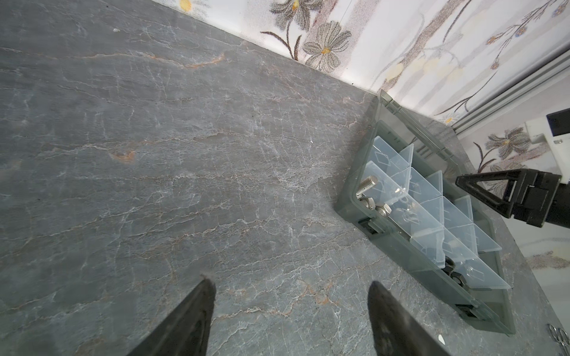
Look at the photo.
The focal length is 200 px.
> Estimate from the photo: is the dark grey organizer box at 484,307 within 70 centimetres of the gripper's fingertips in a straight line?
Yes
> If the gripper moves right, does it get farther from the silver screw at 371,181?
No
> The dark grey organizer box at 484,307 remains still. In the picture, must the silver screw at 371,181 travel down or up to get to it?
Down
